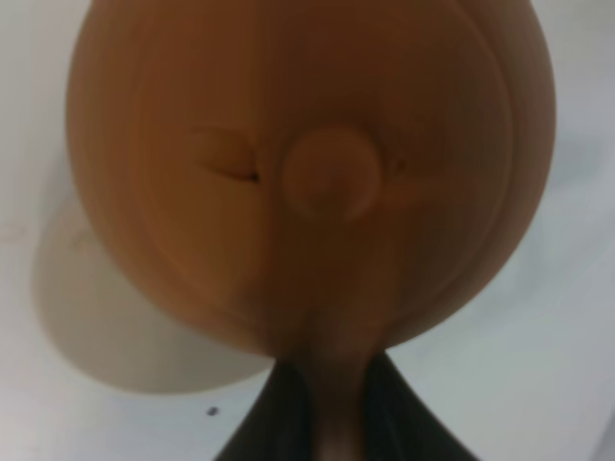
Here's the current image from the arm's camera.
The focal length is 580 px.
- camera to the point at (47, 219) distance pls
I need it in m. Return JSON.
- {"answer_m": 0.183}
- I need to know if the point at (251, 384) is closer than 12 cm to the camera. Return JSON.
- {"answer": false}
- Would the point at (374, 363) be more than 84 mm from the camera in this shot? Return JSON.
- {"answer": true}
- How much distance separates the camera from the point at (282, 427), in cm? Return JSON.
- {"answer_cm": 8.8}
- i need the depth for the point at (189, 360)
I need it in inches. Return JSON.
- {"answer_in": 9.1}
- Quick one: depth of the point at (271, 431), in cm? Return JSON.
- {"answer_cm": 8.8}
